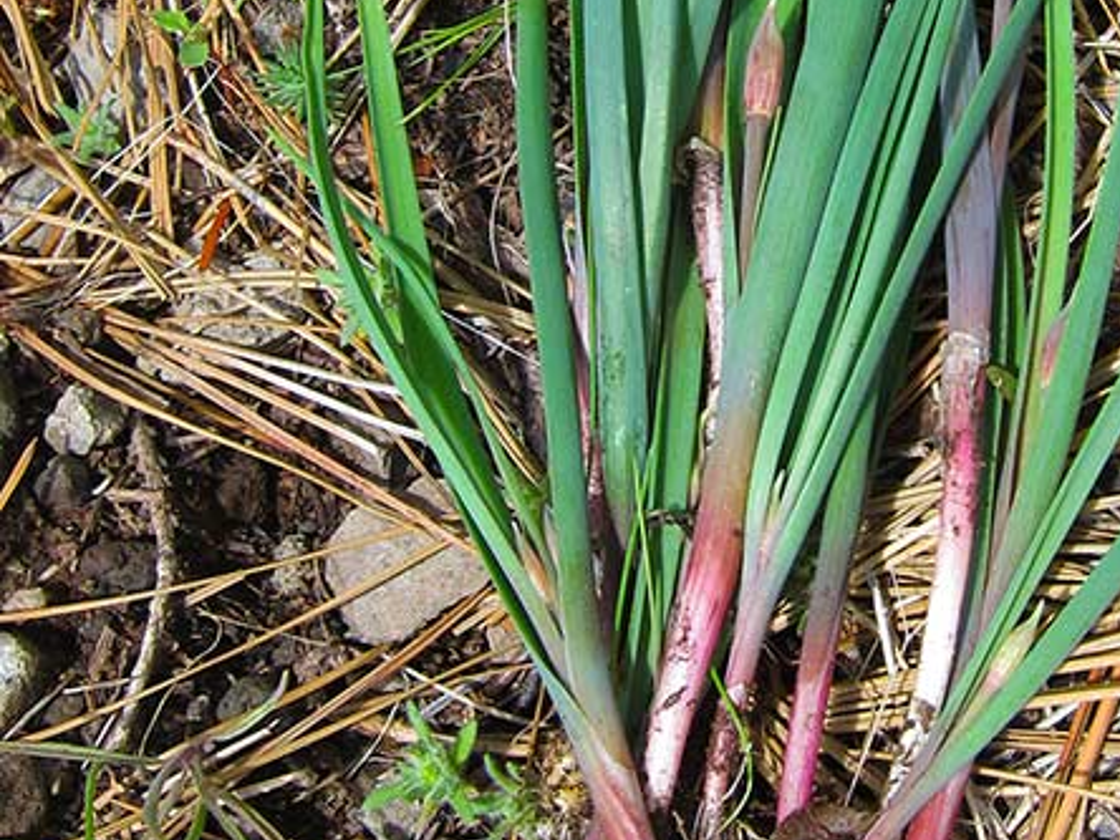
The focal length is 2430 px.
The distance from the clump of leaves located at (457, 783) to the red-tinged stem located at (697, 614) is 5.4cm.
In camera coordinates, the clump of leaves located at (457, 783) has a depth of 40.9cm.
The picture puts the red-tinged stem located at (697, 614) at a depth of 39.3cm.
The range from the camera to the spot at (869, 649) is 42.2cm.
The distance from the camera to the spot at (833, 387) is 38.7cm.
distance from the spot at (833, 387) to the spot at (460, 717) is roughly 9.5cm
